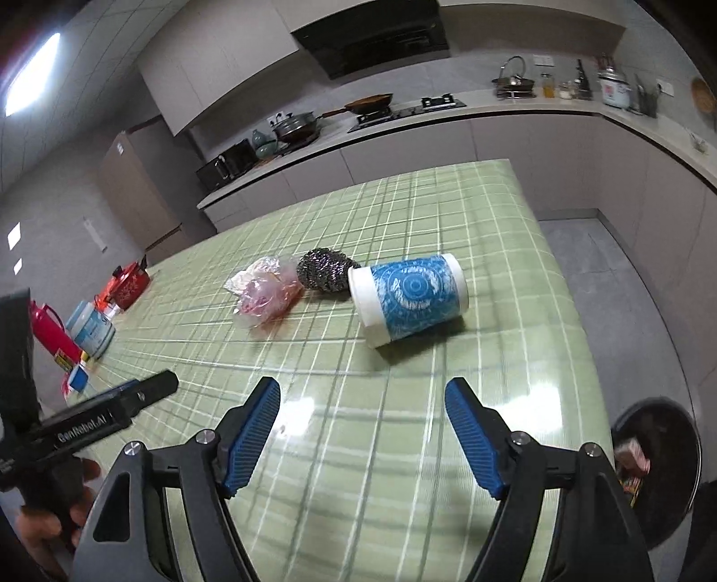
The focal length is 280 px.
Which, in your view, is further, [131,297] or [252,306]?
[131,297]

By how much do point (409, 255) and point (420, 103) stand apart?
180.9cm

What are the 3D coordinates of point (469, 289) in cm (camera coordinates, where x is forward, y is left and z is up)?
(24.3, -10.2, 1.8)

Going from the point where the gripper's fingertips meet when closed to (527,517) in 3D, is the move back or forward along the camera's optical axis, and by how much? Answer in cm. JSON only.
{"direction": "back", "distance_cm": 9.0}

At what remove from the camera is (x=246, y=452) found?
0.069 meters

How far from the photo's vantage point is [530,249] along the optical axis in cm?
24.5

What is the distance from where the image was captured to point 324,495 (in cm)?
16.2

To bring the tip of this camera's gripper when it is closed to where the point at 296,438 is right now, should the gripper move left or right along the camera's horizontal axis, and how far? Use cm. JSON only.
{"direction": "left", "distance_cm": 5.3}

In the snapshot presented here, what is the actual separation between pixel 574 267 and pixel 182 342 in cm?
172.2

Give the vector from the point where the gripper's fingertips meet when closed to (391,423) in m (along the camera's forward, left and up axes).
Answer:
(0.058, -0.021, -0.046)

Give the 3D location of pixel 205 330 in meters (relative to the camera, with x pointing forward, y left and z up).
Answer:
(0.369, 0.235, -0.032)

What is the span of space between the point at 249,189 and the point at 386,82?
4.208ft

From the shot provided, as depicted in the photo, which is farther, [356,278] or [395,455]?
[356,278]

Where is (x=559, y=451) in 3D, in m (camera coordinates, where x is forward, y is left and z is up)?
(0.060, -0.061, -0.044)

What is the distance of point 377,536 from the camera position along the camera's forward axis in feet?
0.431

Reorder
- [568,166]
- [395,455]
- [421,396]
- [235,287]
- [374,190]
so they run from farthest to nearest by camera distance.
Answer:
[568,166] > [374,190] > [235,287] > [421,396] > [395,455]

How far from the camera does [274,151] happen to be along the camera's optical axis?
6.055ft

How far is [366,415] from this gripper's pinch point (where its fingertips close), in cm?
8.2

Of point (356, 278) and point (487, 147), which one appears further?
point (487, 147)

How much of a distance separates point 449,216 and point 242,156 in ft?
7.153

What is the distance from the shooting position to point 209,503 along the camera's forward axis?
0.147 feet

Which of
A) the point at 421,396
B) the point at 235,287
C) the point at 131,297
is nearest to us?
the point at 421,396

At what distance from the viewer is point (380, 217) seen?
1.304ft

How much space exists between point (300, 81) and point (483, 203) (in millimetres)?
2085

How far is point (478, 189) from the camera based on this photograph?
359 millimetres

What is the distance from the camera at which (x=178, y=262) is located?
2.338 feet

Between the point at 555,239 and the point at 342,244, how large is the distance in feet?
5.346
